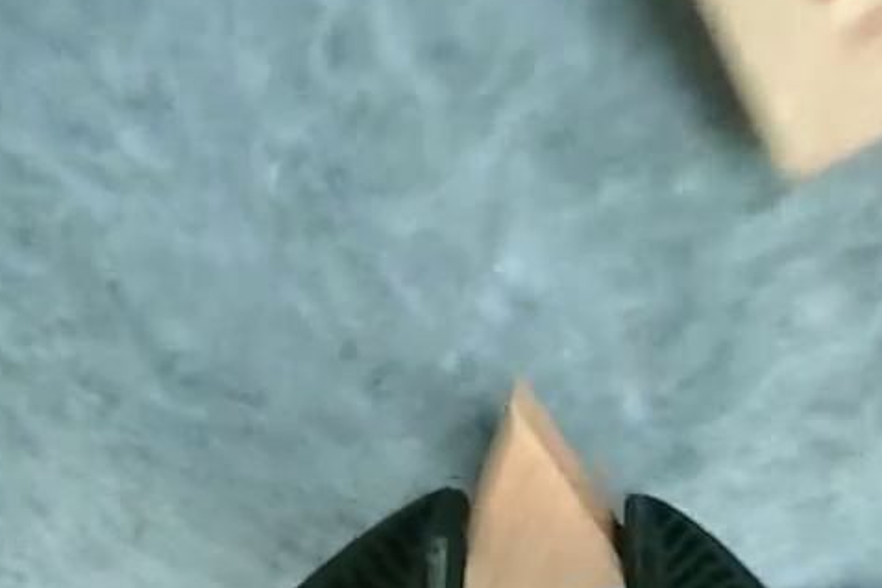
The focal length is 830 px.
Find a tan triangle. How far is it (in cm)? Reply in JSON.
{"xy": [529, 527], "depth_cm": 11.2}
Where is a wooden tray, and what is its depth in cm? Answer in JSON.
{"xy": [869, 93], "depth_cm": 8.3}
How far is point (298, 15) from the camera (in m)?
0.09
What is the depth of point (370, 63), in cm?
9.1
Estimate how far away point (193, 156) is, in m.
0.10
